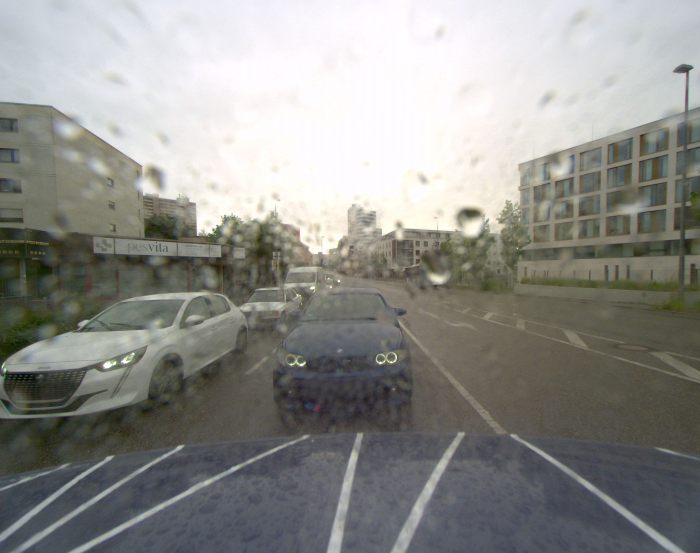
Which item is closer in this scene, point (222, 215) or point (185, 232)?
point (222, 215)

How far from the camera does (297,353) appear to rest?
361cm

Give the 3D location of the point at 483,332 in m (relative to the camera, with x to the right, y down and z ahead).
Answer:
(3.95, 1.65, 8.66)

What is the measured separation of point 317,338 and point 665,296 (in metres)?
16.5

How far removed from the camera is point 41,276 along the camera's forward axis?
18.1 m

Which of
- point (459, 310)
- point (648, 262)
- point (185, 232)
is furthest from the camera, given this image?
point (185, 232)

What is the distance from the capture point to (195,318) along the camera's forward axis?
527 cm

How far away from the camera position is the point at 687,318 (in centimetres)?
1021

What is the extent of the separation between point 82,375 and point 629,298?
19.6 meters

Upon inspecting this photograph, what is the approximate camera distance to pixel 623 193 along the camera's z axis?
1573 inches

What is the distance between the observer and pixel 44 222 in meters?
29.2

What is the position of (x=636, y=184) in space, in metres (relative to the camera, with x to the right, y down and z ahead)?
(36.86, -11.71, 37.29)

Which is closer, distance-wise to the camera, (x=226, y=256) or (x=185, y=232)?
(x=226, y=256)

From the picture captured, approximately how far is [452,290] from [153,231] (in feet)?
184

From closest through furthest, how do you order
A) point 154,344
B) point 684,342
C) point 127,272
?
point 154,344 → point 684,342 → point 127,272

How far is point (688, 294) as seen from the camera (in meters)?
11.1

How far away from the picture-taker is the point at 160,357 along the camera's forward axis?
4.02 meters

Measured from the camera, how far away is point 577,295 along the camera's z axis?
16.7m

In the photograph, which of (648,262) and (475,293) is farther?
(648,262)

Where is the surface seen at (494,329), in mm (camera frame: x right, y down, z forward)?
(4498, 1633, 9045)

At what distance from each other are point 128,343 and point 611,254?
53176 millimetres

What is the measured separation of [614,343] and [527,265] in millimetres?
48952

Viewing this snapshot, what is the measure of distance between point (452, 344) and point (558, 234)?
4918 centimetres
